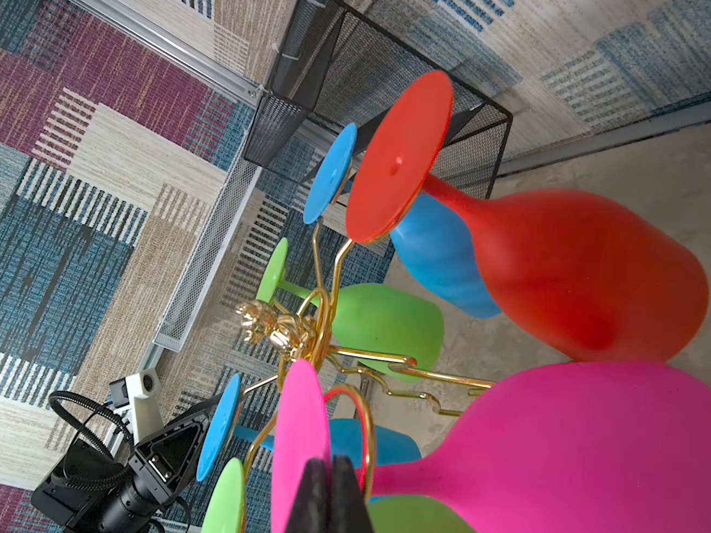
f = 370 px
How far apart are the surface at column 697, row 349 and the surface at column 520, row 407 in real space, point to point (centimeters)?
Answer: I'd say 27.1 cm.
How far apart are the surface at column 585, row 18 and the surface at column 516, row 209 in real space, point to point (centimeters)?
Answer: I'd say 30.1 cm.
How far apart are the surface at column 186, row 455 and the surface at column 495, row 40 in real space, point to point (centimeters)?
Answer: I'd say 56.3 cm.
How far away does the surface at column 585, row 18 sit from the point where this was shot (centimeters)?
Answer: I'd estimate 38.1 cm.
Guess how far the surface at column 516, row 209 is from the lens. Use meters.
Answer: About 0.203 m from the camera.
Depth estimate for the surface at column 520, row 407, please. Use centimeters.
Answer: Maybe 14.0 cm.
